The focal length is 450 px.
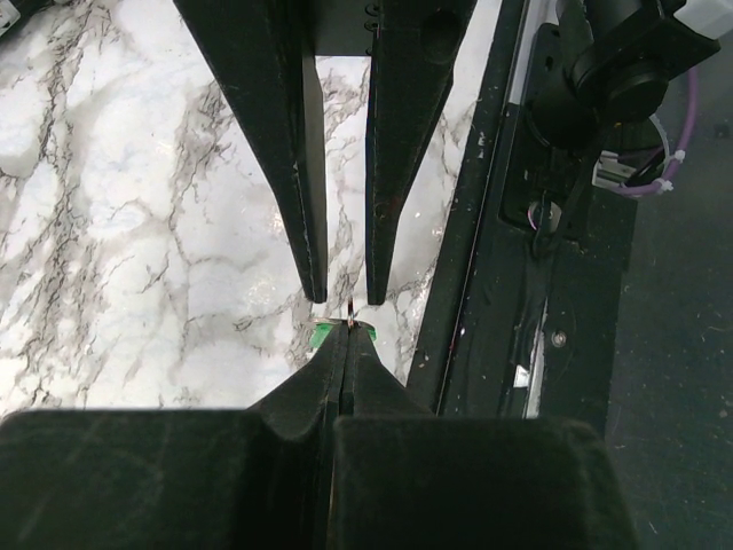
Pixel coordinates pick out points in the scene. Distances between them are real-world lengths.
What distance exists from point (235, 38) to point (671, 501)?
0.402m

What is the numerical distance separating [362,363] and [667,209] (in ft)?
1.260

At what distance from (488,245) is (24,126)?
0.361m

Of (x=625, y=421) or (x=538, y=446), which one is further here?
(x=625, y=421)

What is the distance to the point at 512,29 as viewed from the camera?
408 millimetres

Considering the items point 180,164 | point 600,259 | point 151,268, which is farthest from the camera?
point 600,259

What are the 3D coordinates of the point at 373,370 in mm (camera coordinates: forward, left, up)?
(103, -1, -21)

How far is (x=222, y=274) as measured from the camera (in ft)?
1.057

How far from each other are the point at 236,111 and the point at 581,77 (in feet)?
0.823

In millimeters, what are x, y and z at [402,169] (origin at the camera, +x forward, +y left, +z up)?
(105, -8, 26)

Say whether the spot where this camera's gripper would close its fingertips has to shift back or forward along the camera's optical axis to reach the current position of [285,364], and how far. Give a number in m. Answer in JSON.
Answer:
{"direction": "forward", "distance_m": 0.164}

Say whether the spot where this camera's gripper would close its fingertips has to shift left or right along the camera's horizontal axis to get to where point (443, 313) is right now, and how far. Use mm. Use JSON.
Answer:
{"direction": "right", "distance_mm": 62}

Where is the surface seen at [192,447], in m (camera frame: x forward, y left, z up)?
(0.032, 0.013, -0.012)

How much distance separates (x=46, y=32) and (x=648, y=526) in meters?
0.585

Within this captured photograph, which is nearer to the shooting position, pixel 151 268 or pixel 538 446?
pixel 538 446

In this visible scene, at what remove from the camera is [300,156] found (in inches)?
4.12

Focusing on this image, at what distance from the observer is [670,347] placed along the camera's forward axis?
352 mm

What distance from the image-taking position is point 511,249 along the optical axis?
0.358 m

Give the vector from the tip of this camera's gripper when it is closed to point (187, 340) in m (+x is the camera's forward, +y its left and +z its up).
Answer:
(0.159, 0.119, -0.023)

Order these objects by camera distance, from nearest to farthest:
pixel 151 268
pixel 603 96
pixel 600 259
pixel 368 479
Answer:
pixel 368 479 → pixel 603 96 → pixel 151 268 → pixel 600 259

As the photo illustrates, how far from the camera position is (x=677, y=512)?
323 mm

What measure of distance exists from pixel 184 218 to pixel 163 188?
0.095 feet

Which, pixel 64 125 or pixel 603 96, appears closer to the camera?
pixel 603 96

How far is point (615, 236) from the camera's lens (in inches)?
14.50

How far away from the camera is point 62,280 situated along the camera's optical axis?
30.7cm

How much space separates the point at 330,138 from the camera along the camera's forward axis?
1.175ft

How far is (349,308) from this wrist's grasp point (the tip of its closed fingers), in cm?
15.4
